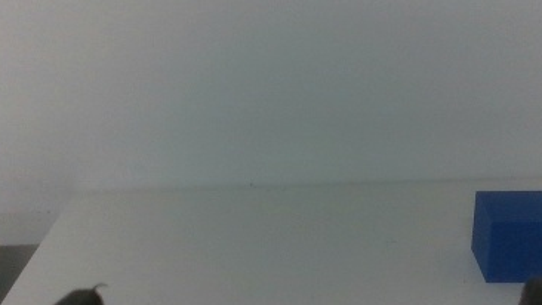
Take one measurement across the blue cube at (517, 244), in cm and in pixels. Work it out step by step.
Real size ≈ 6.6 cm
Edges: (517, 191), (517, 282)
Size in pixels = 282 - 191 = 91 px
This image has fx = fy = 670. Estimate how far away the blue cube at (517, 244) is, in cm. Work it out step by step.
Distance = focal length × real size / size in pixels = 670 × 6.6 / 91 = 48.6 cm
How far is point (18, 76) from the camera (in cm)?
60.9
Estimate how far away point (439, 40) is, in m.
0.598
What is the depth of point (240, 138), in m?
0.632
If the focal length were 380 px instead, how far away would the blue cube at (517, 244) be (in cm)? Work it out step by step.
Distance = focal length × real size / size in pixels = 380 × 6.6 / 91 = 27.6 cm
